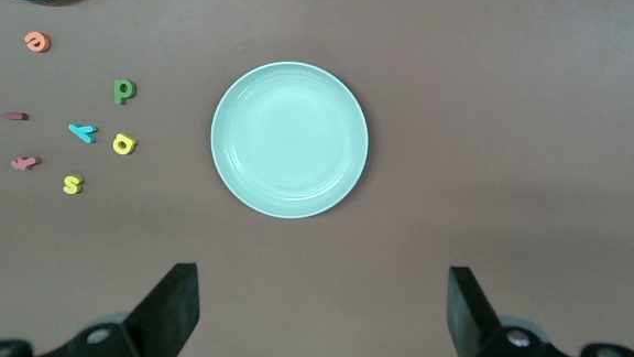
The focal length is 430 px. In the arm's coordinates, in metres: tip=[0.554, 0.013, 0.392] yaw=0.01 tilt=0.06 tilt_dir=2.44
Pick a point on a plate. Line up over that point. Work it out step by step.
Plate: at (290, 140)
Spot straight below the gripper: (356, 144)
Offset right in the picture ≈ -0.088 m
Offset up in the picture ≈ 0.004 m
Picture right, in the arm's axes = (cos(yaw), sin(yaw)) = (cos(0.01), sin(0.01)) = (1.000, 0.010)
Picture up, in the arm's axes = (-sin(yaw), cos(yaw)) = (-0.010, 1.000)
Move = offset right · picture right + offset up · picture up = -0.088 · (1.000, 0.010) + 0.004 · (-0.010, 1.000) = (-0.088, 0.003) m
New position = tip + move = (0.554, 0.013) + (-0.088, 0.003) = (0.466, 0.016) m
Length of the move = √((-0.088)² + 0.003²) = 0.088 m
Lined up already (within 0.02 m)? 0.088 ≥ 0.02, so no
